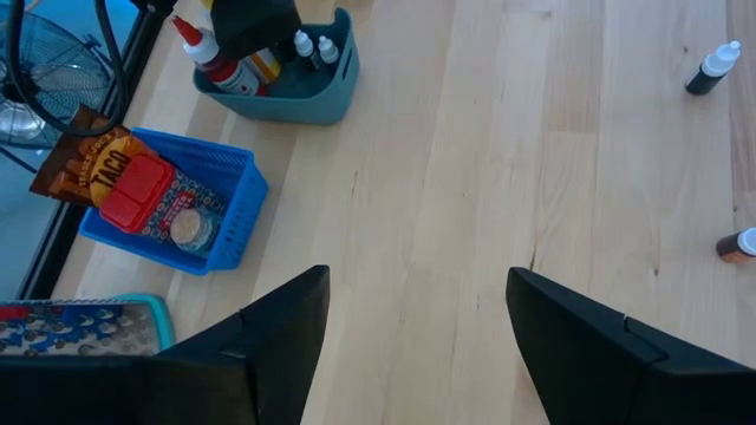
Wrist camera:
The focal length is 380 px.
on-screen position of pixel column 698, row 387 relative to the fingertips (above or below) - Below.
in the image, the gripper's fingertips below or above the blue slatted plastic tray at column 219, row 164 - Below.
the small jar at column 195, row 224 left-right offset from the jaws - Left: 17 cm.
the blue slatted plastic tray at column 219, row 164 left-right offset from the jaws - Left: 17 cm.
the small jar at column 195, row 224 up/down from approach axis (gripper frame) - Down: 6 cm.
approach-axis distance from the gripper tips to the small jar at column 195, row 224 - 20 cm.
